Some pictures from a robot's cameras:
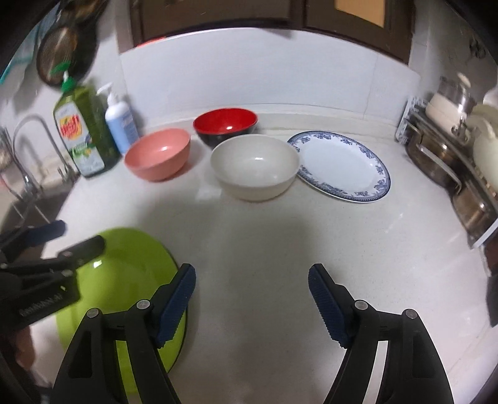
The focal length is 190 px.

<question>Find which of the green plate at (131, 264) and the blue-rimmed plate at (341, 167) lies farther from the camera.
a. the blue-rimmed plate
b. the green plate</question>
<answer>a</answer>
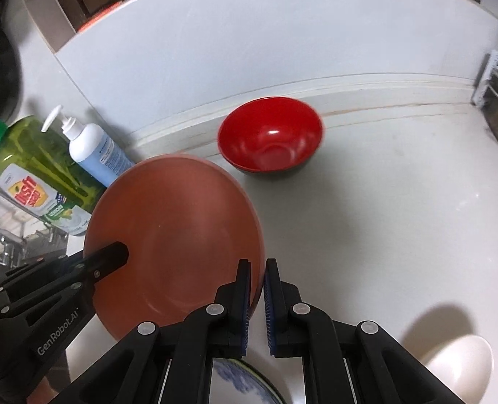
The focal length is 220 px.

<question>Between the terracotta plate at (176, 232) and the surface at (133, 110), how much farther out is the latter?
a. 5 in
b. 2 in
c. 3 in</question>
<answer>a</answer>
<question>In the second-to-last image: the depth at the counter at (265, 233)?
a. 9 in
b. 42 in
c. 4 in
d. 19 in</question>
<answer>a</answer>
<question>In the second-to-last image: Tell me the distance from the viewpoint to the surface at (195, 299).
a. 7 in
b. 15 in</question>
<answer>a</answer>
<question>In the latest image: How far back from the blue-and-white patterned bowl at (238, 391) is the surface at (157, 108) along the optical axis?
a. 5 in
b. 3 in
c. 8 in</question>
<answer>a</answer>
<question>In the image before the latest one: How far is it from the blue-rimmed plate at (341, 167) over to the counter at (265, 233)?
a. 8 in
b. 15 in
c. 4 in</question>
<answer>a</answer>
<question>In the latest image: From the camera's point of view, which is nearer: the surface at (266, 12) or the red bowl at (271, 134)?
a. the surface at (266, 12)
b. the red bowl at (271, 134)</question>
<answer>a</answer>
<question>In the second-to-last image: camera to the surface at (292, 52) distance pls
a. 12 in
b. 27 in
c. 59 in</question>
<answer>a</answer>
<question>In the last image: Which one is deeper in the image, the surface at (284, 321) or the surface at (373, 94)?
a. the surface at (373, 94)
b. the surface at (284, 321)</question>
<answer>a</answer>
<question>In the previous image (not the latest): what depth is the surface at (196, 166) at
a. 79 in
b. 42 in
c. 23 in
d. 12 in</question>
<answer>d</answer>
